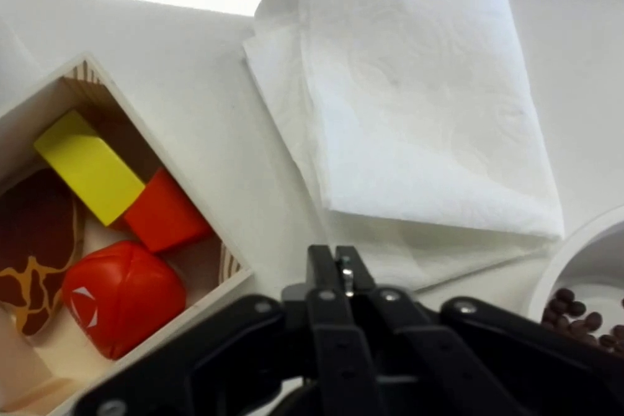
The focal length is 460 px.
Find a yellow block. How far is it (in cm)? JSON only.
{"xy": [83, 159], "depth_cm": 23.8}
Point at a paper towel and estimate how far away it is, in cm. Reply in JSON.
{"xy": [416, 255], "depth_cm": 25.9}
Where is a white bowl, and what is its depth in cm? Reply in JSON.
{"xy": [595, 271], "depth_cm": 23.5}
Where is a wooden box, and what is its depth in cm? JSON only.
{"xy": [28, 376], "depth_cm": 23.1}
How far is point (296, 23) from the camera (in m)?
0.27
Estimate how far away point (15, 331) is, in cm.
25.3
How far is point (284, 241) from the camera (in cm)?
26.7
